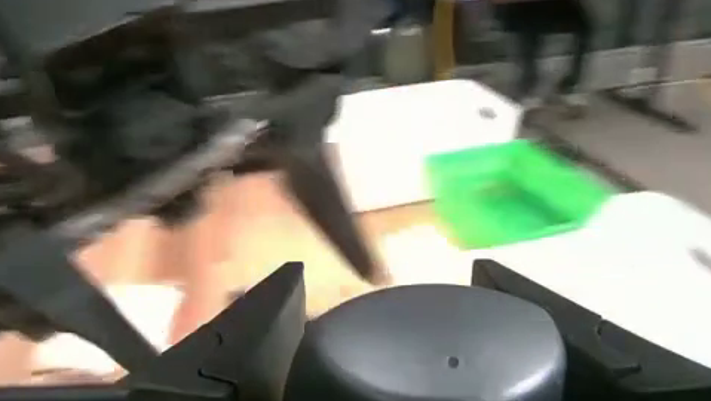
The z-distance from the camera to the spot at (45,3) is 133 mm.
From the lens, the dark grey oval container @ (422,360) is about 64 mm away.
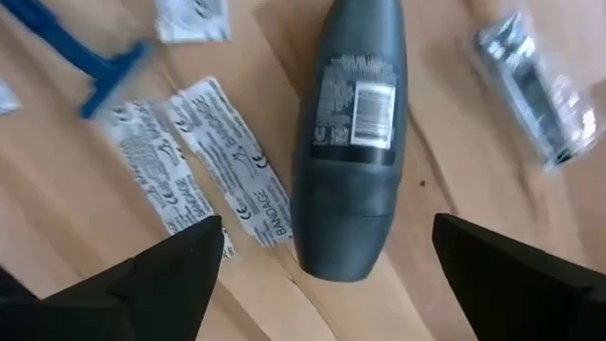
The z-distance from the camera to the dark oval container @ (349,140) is 125 mm.
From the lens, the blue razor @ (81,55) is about 122 mm away.
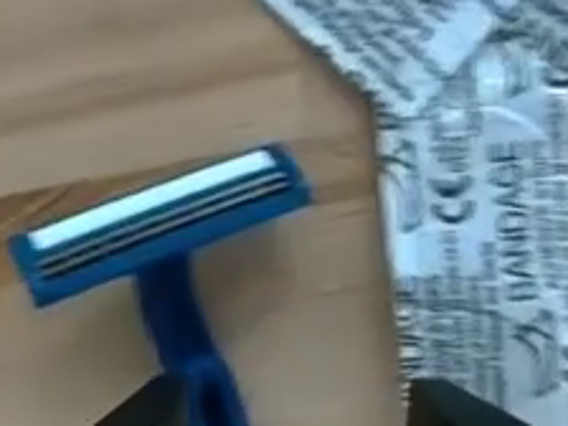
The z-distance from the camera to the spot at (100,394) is 125 mm.
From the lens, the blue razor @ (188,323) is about 121 mm away.
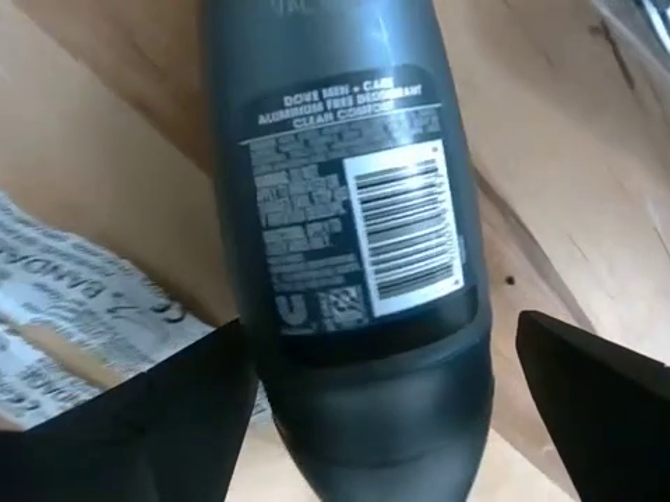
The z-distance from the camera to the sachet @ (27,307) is 103 mm.
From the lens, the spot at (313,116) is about 69 mm away.
